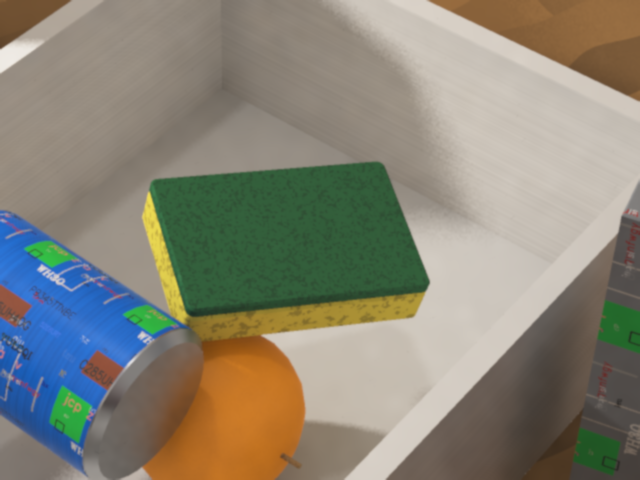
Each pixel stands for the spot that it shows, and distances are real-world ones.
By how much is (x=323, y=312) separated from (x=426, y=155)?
7.40 inches

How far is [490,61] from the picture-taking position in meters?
0.911

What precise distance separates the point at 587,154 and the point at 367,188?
0.122 meters

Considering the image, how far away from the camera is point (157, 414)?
30.19 inches

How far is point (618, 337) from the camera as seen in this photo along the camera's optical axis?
73.9 centimetres

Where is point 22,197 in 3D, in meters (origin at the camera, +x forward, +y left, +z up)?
(0.946, 0.152, 0.022)

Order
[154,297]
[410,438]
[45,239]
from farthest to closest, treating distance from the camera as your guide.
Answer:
[154,297]
[45,239]
[410,438]

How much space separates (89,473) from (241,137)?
0.324 metres

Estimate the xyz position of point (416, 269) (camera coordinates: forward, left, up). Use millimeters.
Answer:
(830, -43, -13)

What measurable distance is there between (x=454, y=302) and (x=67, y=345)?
0.878 ft

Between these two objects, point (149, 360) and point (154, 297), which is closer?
point (149, 360)

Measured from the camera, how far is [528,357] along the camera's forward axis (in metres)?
0.794

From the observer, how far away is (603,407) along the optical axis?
0.770 m

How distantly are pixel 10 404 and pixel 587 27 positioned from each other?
19.78 inches

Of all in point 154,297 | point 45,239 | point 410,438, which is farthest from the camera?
point 154,297

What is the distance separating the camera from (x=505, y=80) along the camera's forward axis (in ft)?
2.992

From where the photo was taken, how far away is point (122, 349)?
0.735m

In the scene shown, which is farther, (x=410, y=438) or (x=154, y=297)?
(x=154, y=297)

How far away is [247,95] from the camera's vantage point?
41.30 inches

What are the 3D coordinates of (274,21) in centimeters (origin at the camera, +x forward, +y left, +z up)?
(99.7, 2.5, 11.8)

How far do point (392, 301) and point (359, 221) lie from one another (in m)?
0.041

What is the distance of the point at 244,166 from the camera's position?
1.014m
